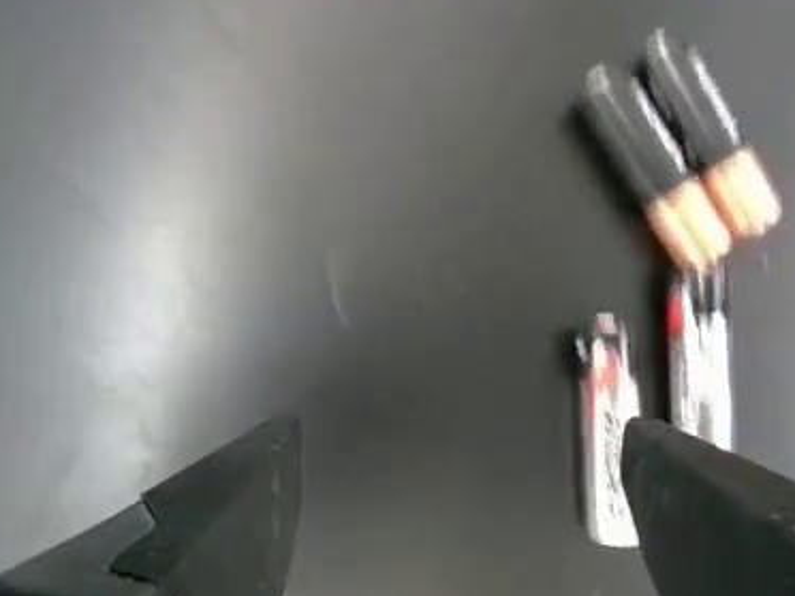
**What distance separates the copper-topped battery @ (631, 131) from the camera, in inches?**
About 6.8 in

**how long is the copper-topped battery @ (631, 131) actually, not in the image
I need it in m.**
About 0.057 m

